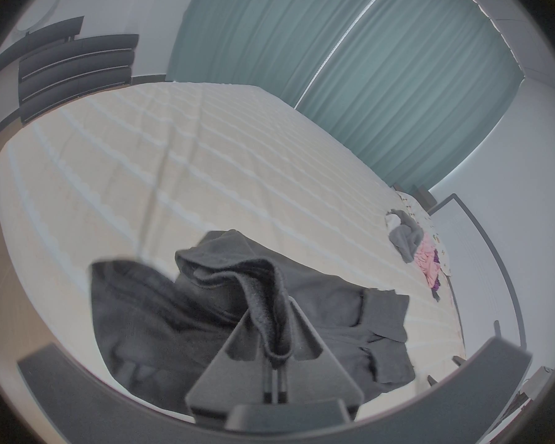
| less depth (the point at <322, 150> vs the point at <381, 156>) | The point at <322, 150> |
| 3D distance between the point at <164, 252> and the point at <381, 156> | 186 cm |
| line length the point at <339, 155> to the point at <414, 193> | 145 cm |
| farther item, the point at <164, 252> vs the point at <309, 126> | The point at <309, 126> |
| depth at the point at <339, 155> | 83 cm |
